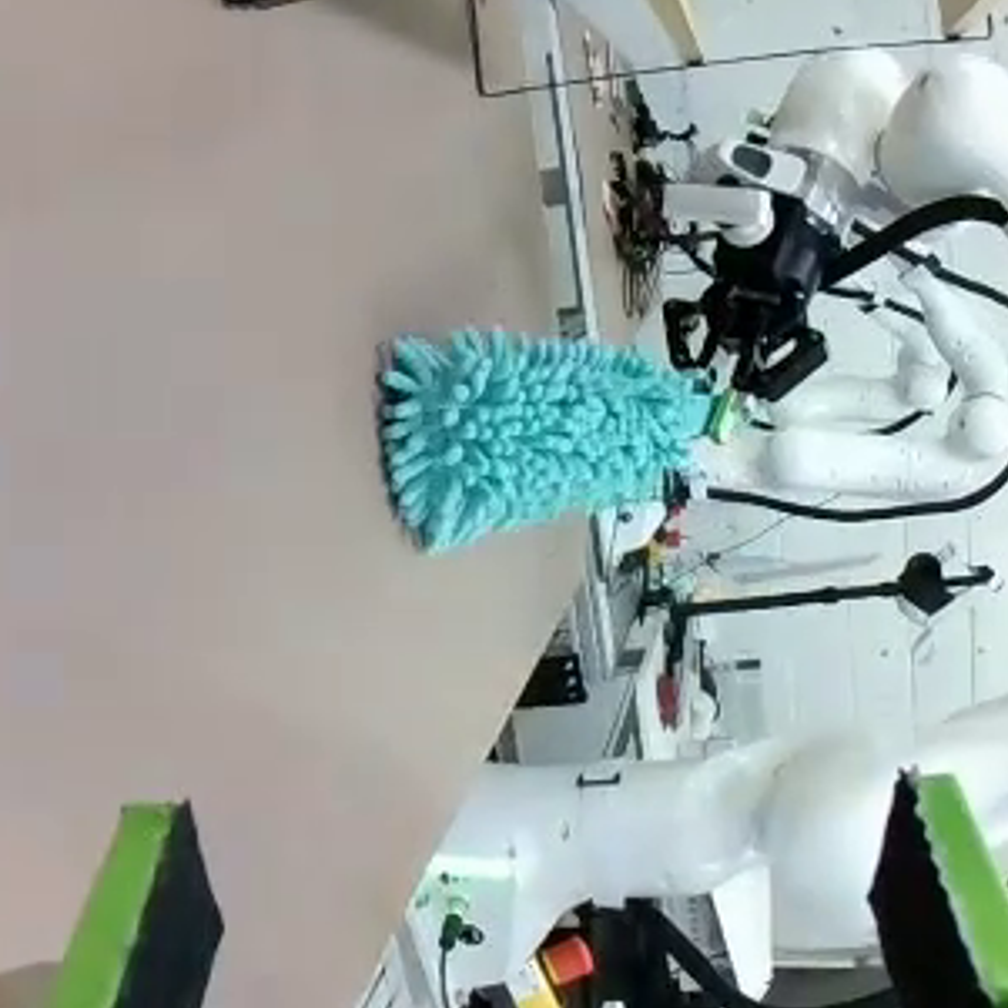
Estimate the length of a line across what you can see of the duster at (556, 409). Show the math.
True span ≈ 10.3 cm
Opposite edges: (545, 335), (572, 513)
Span in the image = sqrt((572 - 545)^2 + (513 - 335)^2) = 180 px
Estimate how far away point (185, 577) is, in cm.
36.9
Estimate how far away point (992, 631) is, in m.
3.48
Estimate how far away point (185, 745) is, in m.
0.36
